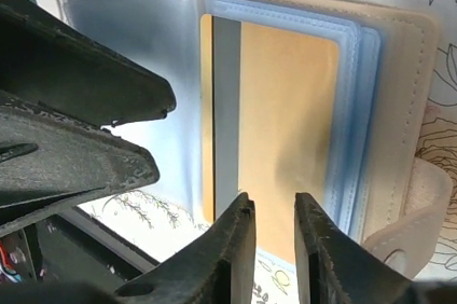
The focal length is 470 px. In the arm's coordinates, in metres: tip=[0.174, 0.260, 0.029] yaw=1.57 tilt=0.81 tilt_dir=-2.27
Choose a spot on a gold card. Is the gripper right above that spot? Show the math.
Gold card: pixel (291, 130)
Spot straight below the gripper: (300, 188)
Error right in the picture ≈ -0.004 m
Error up in the picture ≈ 0.019 m
Picture right, in the arm's axes = (cos(yaw), sin(yaw)) = (cos(1.57), sin(1.57)) = (0.001, 1.000)
Picture up, in the arm's axes = (-sin(yaw), cos(yaw)) = (-1.000, 0.001)
Move = error right · picture right + error up · picture up = -0.004 · (0.001, 1.000) + 0.019 · (-1.000, 0.001) = (-0.019, -0.004) m
Goal = tip + move = (0.174, 0.260) + (-0.019, -0.004) = (0.155, 0.256) m
Length of the move = √((-0.019)² + (-0.004)²) = 0.019 m
Lined up (within 0.02 m)? 0.019 < 0.02, so yes
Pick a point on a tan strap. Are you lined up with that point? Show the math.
Tan strap: pixel (419, 211)
Spot straight below the gripper: (300, 188)
Error right in the picture ≈ 0.042 m
Error up in the picture ≈ 0.006 m (as if seen from straight overhead; perspective puts the point's pixel below the landing spot)
Picture right, in the arm's axes = (cos(yaw), sin(yaw)) = (cos(1.57), sin(1.57)) = (0.001, 1.000)
Picture up, in the arm's axes = (-sin(yaw), cos(yaw)) = (-1.000, 0.001)
Move = error right · picture right + error up · picture up = 0.042 · (0.001, 1.000) + 0.006 · (-1.000, 0.001) = (-0.006, 0.042) m
Goal = tip + move = (0.174, 0.260) + (-0.006, 0.042) = (0.168, 0.302) m
Length of the move = √((-0.006)² + 0.042²) = 0.042 m
Lined up (within 0.02 m)? 0.042 ≥ 0.02, so no
